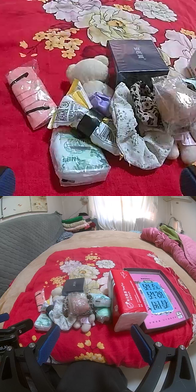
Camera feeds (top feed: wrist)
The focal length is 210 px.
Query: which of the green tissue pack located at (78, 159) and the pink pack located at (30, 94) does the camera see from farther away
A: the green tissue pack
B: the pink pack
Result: B
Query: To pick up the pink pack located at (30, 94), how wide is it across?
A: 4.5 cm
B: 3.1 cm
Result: A
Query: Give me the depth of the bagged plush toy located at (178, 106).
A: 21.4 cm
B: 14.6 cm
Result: A
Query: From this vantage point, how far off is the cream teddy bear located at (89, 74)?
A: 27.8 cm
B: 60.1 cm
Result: A
